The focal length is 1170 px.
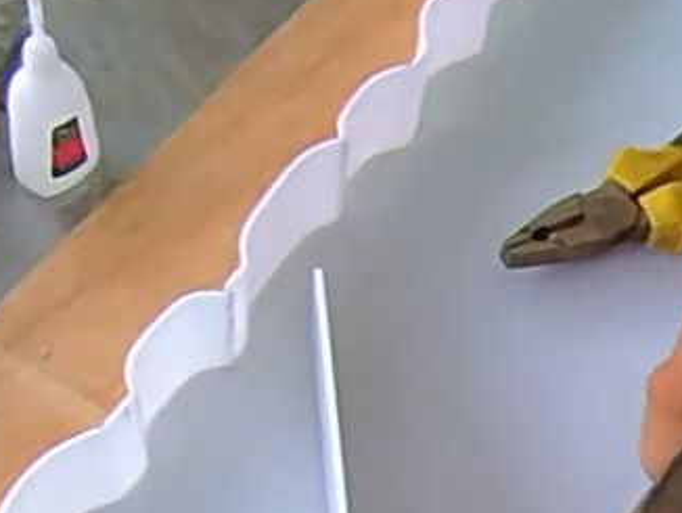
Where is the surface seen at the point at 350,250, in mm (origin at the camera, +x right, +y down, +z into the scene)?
(4, -3, 520)

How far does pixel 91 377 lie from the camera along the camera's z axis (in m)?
0.470

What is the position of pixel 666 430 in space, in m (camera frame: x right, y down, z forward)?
(0.093, 0.050, 0.346)

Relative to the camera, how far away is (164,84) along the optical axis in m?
0.613

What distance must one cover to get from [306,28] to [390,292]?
0.174 metres

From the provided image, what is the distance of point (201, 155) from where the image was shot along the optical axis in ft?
1.822

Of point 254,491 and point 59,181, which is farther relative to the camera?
point 59,181

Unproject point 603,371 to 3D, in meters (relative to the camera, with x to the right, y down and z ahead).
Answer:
(0.113, 0.050, 0.520)

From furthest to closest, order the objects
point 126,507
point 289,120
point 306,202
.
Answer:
point 289,120
point 306,202
point 126,507

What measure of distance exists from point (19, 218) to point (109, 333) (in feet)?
0.324

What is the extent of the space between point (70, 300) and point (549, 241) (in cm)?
20.6

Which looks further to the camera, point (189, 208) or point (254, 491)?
point (189, 208)

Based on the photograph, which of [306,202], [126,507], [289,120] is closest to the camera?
[126,507]

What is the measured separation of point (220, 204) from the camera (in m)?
0.539

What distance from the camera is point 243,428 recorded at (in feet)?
1.526

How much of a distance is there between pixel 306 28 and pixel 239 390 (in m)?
0.225

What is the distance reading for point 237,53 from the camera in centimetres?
63.7

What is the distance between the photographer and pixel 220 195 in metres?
0.543

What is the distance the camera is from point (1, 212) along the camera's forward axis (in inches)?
21.44

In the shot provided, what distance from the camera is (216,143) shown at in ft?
1.843

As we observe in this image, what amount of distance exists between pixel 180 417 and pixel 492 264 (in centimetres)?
15.6

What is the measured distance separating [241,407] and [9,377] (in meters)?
0.095
